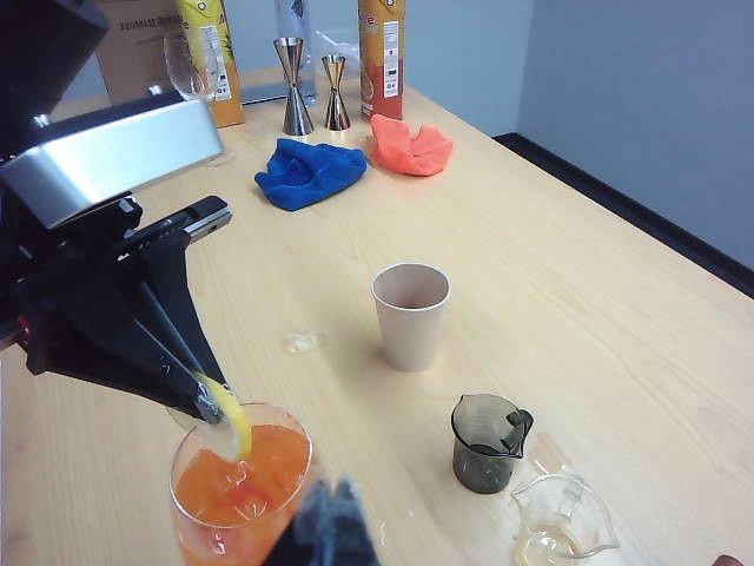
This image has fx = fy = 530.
[request] If the camera fired its flash, would the cup near (409, 291) catch more of that light than the lemon slice near (229, 436)?
[reply] no
[request] From the camera's view, which of the two is not the leftmost: the lemon slice near (229, 436) or the cup near (409, 291)?
[reply] the cup
[request] If a curtain were drawn across the photo starting from the left edge, would the lemon slice near (229, 436) be hidden before the centre is?
[reply] yes
